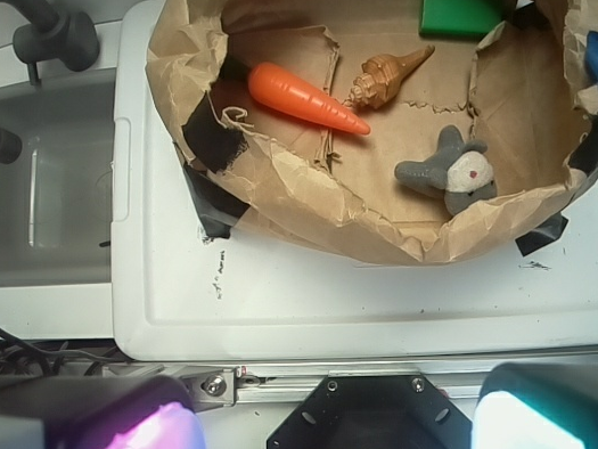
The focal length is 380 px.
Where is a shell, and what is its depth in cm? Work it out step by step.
Location: (385, 74)
Endpoints: (370, 58), (400, 84)
Size in the image = √((400 − 370)² + (84 − 58)²) = 40 px
Real size ≈ 2.8 cm
Depth = focal length × real size ÷ size in the image = 380 × 2.8 ÷ 40 = 26.6 cm
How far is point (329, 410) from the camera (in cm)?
26.4
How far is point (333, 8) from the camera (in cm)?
28.4
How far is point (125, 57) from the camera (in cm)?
29.4
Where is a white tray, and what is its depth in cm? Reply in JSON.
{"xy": [377, 296], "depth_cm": 27.6}
